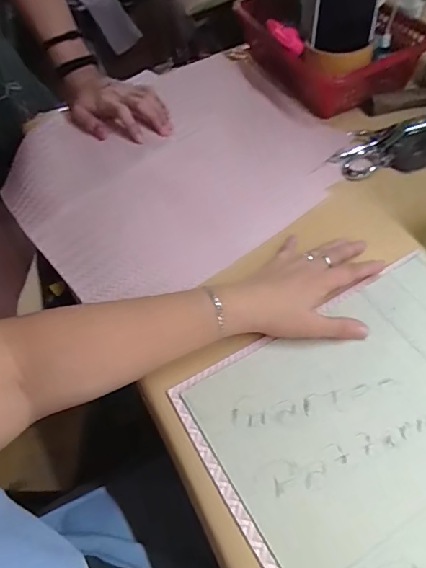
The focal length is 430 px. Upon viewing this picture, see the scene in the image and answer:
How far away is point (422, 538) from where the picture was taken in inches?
11.85

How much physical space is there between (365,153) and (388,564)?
0.442m

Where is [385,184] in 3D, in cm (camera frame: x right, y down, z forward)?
(20.8, -11.8, 51.3)

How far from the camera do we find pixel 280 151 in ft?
1.797

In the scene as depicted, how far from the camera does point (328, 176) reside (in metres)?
0.532

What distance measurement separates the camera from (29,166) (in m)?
0.612

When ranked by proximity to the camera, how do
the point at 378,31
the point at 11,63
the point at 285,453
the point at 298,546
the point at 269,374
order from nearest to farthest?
the point at 298,546 → the point at 285,453 → the point at 269,374 → the point at 378,31 → the point at 11,63

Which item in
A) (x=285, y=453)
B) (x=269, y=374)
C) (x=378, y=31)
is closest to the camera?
(x=285, y=453)

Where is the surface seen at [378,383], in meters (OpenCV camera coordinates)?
(0.150, 0.090, 0.375)

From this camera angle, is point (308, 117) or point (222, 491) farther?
point (308, 117)

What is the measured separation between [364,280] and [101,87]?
44.2 centimetres

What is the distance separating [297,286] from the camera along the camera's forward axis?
1.349 ft

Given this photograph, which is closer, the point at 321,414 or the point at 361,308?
the point at 321,414

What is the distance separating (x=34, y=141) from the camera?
621mm

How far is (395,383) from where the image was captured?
1.228ft

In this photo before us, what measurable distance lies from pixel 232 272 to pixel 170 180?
0.530 ft

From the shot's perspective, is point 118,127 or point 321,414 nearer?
point 321,414

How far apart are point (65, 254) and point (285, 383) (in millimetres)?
284

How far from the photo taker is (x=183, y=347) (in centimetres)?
38.1

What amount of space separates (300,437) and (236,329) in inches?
4.32

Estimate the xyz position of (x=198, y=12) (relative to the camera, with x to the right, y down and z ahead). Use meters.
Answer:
(-0.043, -0.864, 1.435)

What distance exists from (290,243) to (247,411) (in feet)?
0.627

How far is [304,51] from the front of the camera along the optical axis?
0.573 m
